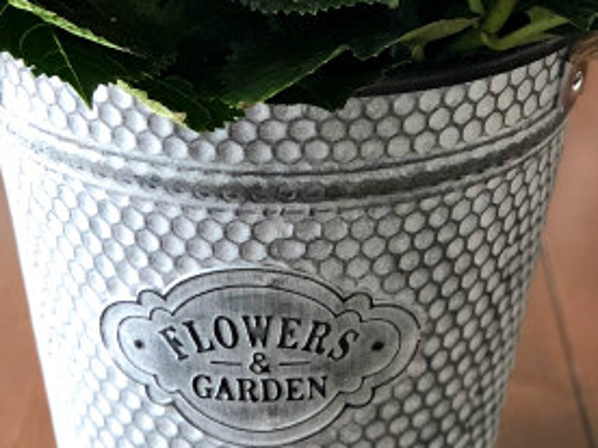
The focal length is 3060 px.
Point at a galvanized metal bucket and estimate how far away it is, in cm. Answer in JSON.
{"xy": [278, 321], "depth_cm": 101.8}
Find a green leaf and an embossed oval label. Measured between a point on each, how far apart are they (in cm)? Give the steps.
Green leaf: pixel (59, 50), depth ≈ 94.3 cm
Embossed oval label: pixel (261, 351), depth ≈ 102.3 cm
Gap in the image plane ≈ 11.7 cm
Depth gap = 102.3 - 94.3 = 8.0 cm
Distance = √(gap in the image plane² + depth gap²) = √(11.7² + 8.0²) = 14.2 cm
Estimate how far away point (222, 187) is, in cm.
99.3
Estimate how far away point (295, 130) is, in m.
0.982
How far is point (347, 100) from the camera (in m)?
0.969
